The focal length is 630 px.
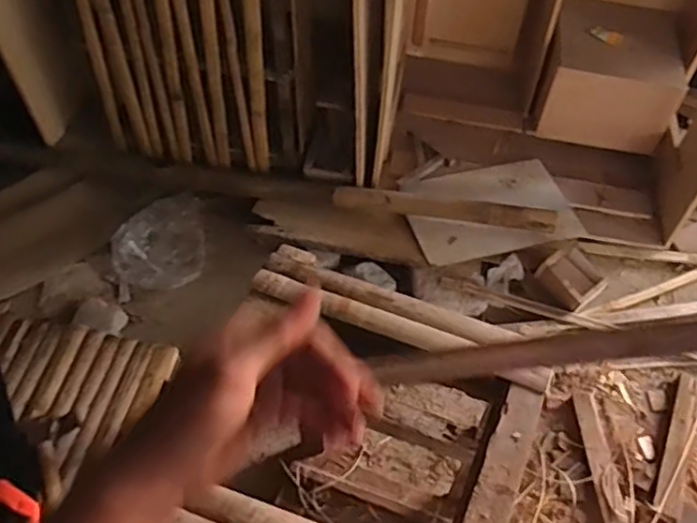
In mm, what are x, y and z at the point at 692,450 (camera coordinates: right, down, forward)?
(854, 471, 1471)

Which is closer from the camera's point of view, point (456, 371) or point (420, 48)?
point (456, 371)

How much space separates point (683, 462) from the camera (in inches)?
56.47

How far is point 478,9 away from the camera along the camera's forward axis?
6.782 ft

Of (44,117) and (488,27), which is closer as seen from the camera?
(44,117)

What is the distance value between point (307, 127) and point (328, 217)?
0.277 metres

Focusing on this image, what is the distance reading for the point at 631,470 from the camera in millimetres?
1427

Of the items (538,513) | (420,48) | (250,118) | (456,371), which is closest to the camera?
(456,371)

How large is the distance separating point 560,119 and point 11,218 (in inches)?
63.44

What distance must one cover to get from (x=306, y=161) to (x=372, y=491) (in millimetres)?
929

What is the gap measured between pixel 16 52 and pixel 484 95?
4.776 ft

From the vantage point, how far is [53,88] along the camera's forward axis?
6.028ft

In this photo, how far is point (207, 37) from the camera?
60.79 inches

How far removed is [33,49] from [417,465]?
1.511 m

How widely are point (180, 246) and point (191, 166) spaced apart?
9.26 inches

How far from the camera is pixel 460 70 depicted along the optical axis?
2.254 metres

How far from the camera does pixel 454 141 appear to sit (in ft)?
6.535

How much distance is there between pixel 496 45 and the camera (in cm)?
213.6

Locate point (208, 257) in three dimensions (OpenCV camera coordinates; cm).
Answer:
(-39.4, -1.4, 188.5)

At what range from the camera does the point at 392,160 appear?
190.2cm

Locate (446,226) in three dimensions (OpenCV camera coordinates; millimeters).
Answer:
(276, -98, 1729)

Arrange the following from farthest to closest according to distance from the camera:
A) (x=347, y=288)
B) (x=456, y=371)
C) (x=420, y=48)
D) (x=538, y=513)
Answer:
(x=420, y=48)
(x=538, y=513)
(x=347, y=288)
(x=456, y=371)

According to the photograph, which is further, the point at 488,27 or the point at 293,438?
the point at 488,27
